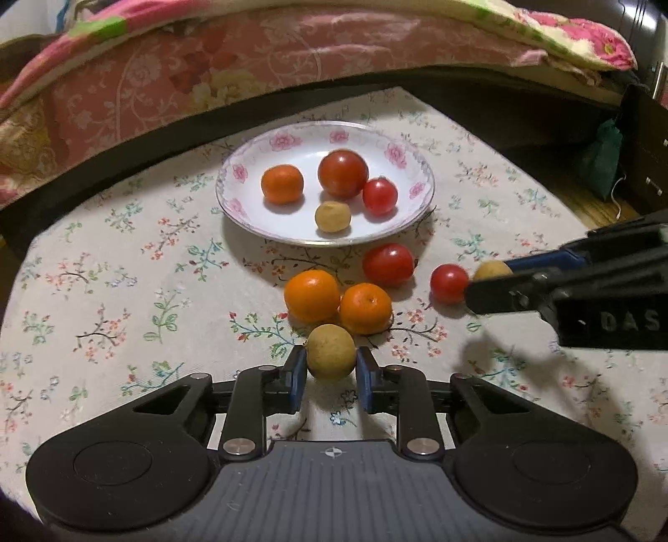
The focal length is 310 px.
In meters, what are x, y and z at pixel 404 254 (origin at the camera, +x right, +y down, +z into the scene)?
(0.049, -0.017, 0.208)

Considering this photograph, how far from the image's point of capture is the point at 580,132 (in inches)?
27.76

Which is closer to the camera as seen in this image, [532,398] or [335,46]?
[532,398]

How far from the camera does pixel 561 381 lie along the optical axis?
0.171 m

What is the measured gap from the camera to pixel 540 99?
522mm

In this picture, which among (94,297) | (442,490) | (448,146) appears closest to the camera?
(442,490)

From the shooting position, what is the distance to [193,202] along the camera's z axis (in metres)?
0.280

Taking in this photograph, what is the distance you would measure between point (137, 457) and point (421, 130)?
1.407ft

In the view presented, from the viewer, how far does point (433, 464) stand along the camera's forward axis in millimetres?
53

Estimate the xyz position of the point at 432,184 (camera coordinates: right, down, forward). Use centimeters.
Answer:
(8.3, -7.8, 24.1)

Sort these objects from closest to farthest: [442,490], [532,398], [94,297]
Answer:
[442,490] < [532,398] < [94,297]

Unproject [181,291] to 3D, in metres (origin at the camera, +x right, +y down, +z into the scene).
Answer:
(-0.113, 0.009, 0.216)

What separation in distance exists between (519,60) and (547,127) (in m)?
0.293

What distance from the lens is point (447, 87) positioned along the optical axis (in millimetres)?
420

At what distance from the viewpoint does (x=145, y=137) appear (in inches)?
11.36

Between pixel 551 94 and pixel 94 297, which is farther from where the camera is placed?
pixel 551 94

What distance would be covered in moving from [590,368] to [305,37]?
44.9 cm

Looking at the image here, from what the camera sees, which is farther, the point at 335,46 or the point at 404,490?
the point at 335,46

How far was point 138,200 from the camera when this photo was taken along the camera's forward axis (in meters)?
0.284

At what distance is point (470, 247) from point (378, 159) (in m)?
0.130

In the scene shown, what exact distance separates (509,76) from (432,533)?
0.690 meters

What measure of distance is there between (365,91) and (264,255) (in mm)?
286

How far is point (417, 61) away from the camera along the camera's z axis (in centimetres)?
36.3
